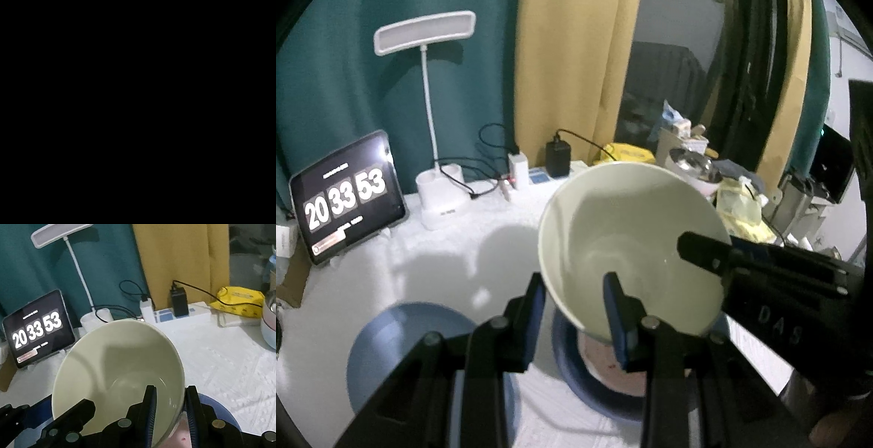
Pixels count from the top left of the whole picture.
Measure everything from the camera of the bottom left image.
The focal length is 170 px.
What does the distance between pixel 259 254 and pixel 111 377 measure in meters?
0.74

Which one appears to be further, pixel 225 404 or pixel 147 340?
pixel 225 404

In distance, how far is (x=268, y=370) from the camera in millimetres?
258

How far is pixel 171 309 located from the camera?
47.6 cm

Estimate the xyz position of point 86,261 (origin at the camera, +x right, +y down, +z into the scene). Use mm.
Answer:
(-142, -197, 420)

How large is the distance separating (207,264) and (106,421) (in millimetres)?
407

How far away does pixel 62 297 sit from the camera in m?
0.48

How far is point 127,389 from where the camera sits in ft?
0.58

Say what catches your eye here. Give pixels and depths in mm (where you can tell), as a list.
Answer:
- blue plate (217, 408)
- tablet clock (36, 331): 481 mm
- pale green bowl (118, 369): 185 mm

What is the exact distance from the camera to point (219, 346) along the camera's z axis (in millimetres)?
354

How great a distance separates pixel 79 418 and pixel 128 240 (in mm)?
436

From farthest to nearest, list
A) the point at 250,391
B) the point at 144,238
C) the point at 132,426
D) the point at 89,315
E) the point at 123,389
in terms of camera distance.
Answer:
the point at 89,315 > the point at 144,238 > the point at 250,391 > the point at 123,389 > the point at 132,426

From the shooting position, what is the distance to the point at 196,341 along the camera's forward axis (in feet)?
1.27

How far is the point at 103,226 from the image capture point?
38.0 cm

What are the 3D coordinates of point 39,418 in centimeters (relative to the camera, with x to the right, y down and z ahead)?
(-9.4, 7.2, 12.7)

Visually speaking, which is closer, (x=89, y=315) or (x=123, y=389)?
(x=123, y=389)

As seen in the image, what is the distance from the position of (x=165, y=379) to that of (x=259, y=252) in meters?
0.71

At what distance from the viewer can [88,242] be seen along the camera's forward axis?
1.281 ft
